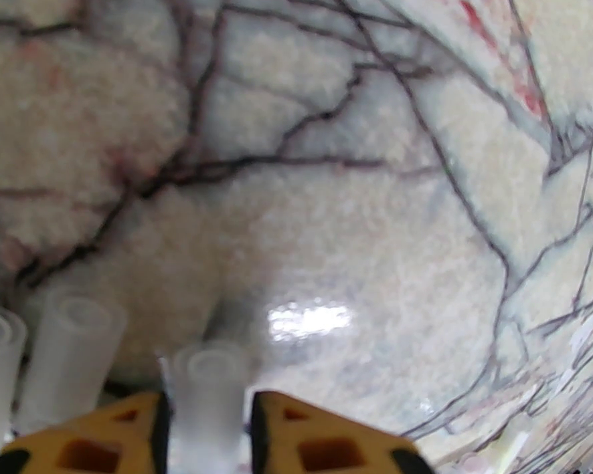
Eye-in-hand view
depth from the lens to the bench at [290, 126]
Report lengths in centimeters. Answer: 8.1 centimeters
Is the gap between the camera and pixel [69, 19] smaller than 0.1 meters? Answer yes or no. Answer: yes
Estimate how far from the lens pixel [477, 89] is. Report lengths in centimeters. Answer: 9.6 centimeters
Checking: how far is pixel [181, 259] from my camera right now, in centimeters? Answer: 8.2 centimeters
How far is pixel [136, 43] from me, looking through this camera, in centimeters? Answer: 6.4 centimeters
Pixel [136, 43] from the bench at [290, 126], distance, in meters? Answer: 0.031 meters
